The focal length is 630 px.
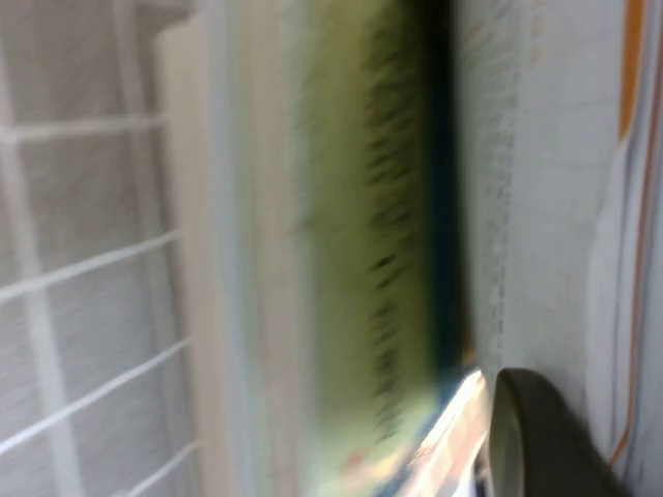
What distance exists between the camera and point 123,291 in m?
0.234

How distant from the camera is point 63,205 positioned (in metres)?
0.217

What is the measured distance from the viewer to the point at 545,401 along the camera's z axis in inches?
3.80

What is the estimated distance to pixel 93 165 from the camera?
226 mm

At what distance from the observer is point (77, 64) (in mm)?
223

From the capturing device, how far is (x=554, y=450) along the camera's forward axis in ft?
0.270

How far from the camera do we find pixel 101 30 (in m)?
0.231

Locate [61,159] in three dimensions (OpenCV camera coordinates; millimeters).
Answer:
(-91, -35, 216)

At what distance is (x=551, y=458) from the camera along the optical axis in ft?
0.264

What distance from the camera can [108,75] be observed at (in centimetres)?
23.3

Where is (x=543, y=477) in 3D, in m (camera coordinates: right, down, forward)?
(0.026, 0.026, 0.076)
